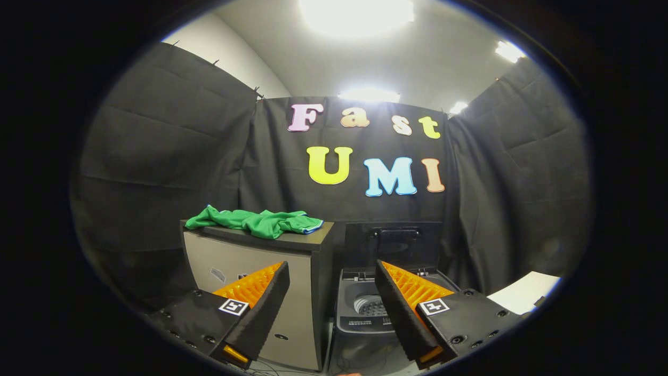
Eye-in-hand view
Operator: How far away from the viewer does the washing machine at (364, 317) sit in mm?
Robot: 313 mm
Operator: Is the grey cabinet at (295, 295) further back in the scene than the point at (240, 100)? (yes/no)
Robot: No
Operator: Along the viewing direction, how far away is the clothes at (257, 221) in mm?
Robot: 333 mm
Operator: Which one's further back, the point at (346, 286) or the point at (353, 119)?
Robot: The point at (353, 119)
Operator: Estimate depth: the point at (308, 232). Measure in mm.
Robot: 385 mm
